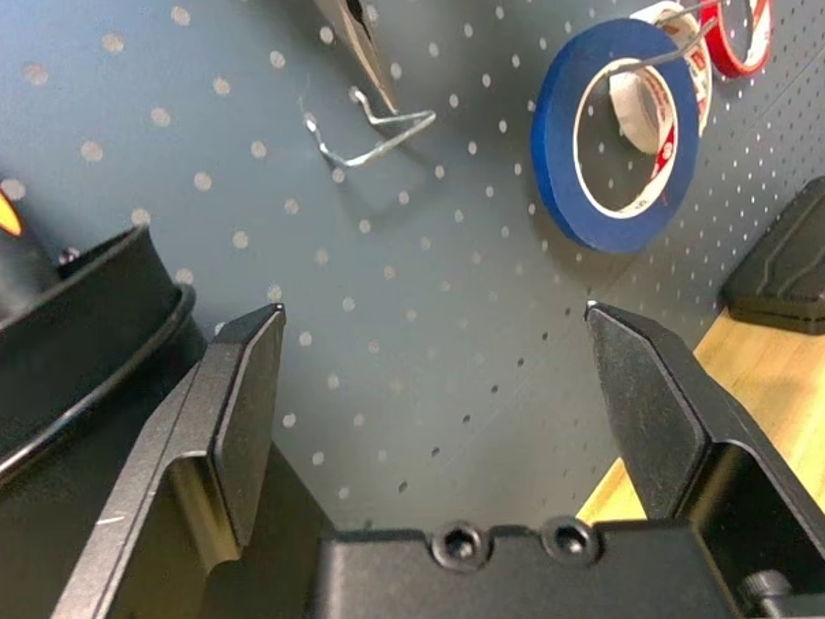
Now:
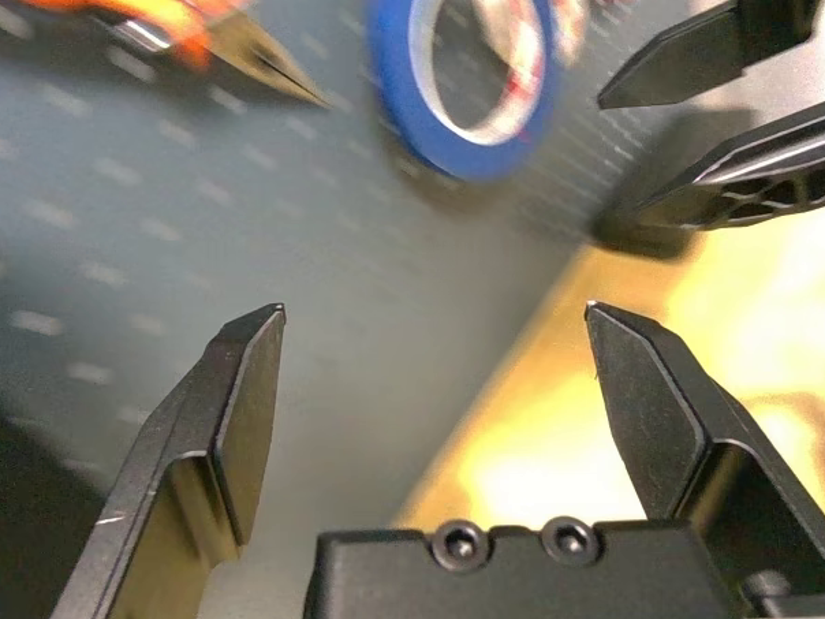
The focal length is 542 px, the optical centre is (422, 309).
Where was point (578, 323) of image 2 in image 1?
hidden
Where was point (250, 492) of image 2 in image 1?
on the gripper
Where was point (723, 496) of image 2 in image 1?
on the gripper
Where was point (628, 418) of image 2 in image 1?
on the gripper
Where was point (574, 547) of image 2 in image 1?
on the gripper
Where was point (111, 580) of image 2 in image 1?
on the gripper
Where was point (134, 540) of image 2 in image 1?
on the gripper
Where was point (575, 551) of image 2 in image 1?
on the gripper
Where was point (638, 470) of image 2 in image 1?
on the gripper
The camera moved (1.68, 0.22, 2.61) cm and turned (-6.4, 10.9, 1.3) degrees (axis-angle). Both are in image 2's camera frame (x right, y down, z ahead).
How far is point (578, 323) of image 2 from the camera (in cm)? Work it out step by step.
In image 1: hidden, so can't triangulate
Estimated depth ≈ 43.5 cm
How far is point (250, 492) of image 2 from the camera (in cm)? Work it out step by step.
In image 1: it moves with the camera, so can't triangulate
Estimated depth ≈ 9.8 cm
